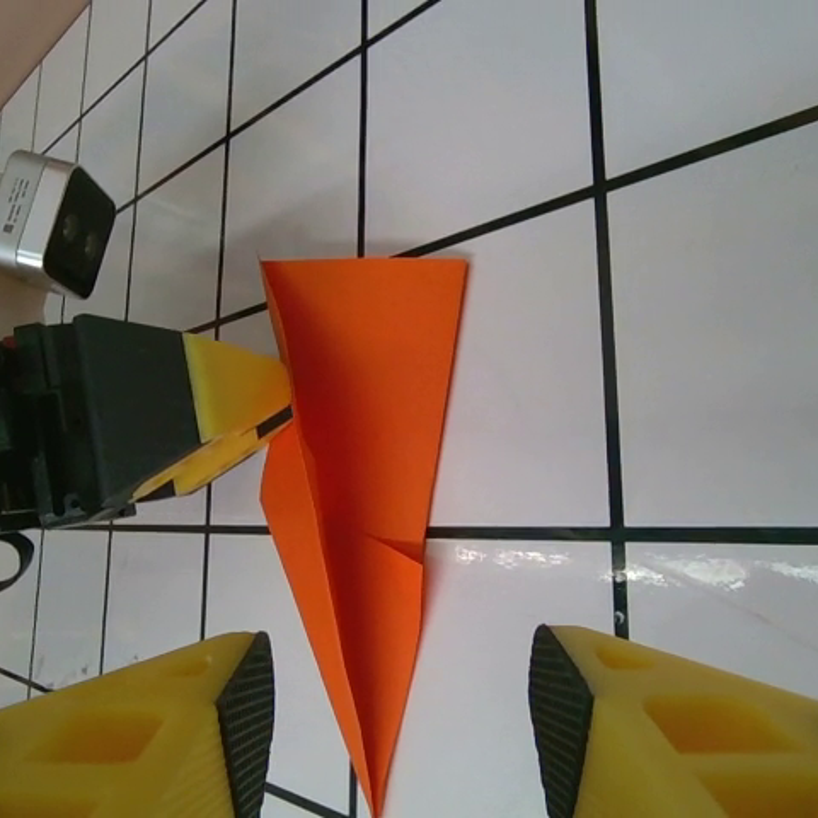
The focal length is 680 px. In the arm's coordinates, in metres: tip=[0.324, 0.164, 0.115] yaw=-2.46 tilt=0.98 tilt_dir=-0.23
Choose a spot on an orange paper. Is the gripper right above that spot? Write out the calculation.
Orange paper: pixel (363, 328)
Going straight down, the gripper lands at: (686, 625)
Offset right in the image ~ -0.100 m
Offset up in the image ~ 0.104 m
Image right, in the arm's axes = (cos(yaw), sin(yaw)) = (cos(-2.46), sin(-2.46)) = (-0.777, -0.630)
Image up, in the arm's axes = (-sin(yaw), cos(yaw)) = (0.630, -0.777)
Move = offset right * image right + offset up * image up = -0.100 * (-0.777, -0.630) + 0.104 * (0.630, -0.777) = (0.143, -0.018) m
Goal = tip + move = (0.324, 0.164) + (0.143, -0.018) = (0.467, 0.146) m
Distance to move = sqrt(0.143**2 + (-0.018)**2) = 0.144 m
Lined up (within 0.02 m)? 0.144 >= 0.02, so no
